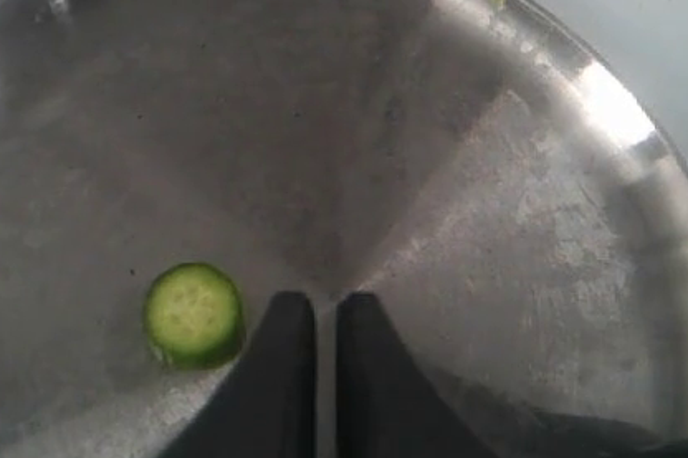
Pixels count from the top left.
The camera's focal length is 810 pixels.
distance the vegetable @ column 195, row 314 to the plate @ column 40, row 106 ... 3.0 in
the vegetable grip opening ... 1.0 in
